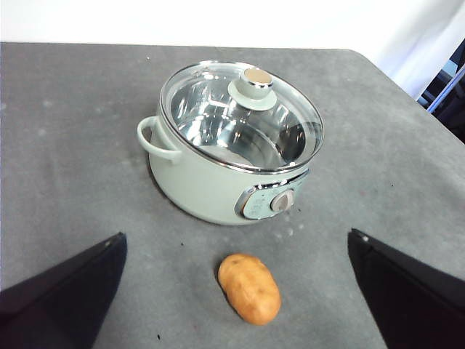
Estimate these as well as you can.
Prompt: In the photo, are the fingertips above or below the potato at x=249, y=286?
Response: Above

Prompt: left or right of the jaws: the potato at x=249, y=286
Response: Right

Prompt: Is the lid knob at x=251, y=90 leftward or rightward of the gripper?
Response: Right

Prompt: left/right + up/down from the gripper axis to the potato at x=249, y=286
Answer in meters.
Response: 0.014 m to the right / 0.191 m down

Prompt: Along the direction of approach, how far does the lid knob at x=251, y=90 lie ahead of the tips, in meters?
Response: 0.329 m

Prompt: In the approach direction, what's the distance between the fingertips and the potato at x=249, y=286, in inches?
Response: 8.1 in

